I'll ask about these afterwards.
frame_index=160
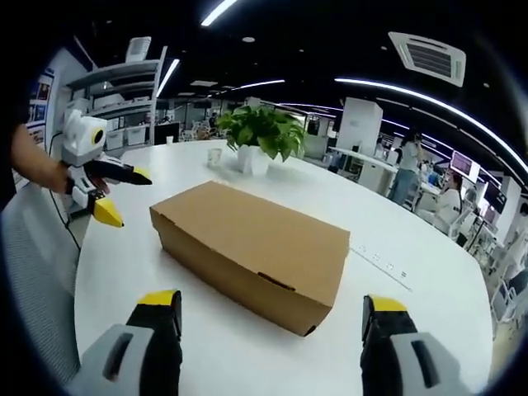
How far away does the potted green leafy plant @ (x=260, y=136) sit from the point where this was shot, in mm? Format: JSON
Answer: {"value_mm": 589}
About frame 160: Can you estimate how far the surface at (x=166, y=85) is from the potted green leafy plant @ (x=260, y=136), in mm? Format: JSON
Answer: {"value_mm": 6606}
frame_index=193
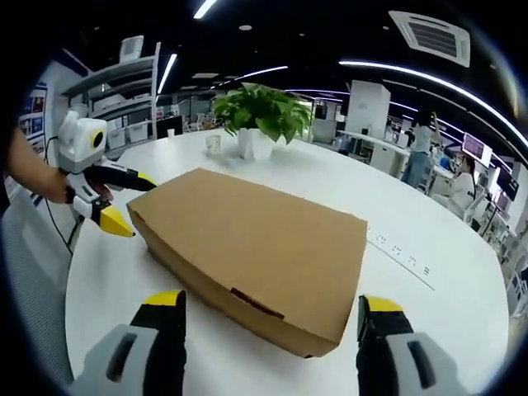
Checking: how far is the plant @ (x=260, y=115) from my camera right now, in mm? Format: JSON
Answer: {"value_mm": 522}
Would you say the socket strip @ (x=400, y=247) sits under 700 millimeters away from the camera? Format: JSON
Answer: {"value": true}
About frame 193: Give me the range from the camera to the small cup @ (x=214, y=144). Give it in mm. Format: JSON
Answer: {"value_mm": 679}
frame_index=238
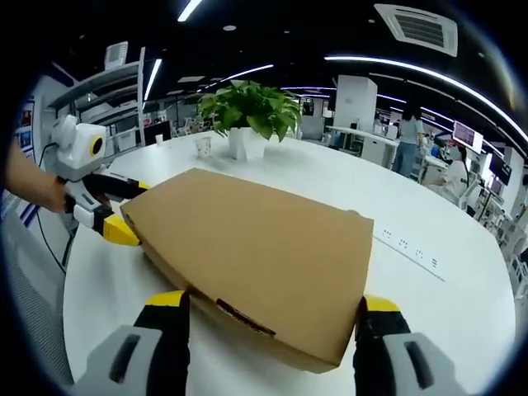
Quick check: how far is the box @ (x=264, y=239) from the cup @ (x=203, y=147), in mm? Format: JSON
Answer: {"value_mm": 651}
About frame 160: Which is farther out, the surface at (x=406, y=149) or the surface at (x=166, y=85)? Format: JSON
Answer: {"value": "surface at (x=166, y=85)"}
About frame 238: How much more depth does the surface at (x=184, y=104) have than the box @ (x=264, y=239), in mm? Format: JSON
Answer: {"value_mm": 4858}
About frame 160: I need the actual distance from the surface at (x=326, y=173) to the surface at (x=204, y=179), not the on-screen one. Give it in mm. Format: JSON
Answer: {"value_mm": 703}
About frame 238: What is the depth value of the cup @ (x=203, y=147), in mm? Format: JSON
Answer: {"value_mm": 644}
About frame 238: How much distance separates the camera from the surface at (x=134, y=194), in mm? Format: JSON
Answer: {"value_mm": 212}
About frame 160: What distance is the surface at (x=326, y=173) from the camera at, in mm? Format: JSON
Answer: {"value_mm": 988}
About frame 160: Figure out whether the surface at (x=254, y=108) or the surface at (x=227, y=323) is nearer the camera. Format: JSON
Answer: {"value": "surface at (x=227, y=323)"}
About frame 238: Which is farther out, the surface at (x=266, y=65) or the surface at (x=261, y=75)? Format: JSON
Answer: {"value": "surface at (x=261, y=75)"}
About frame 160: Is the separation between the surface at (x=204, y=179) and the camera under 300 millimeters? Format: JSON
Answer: {"value": false}
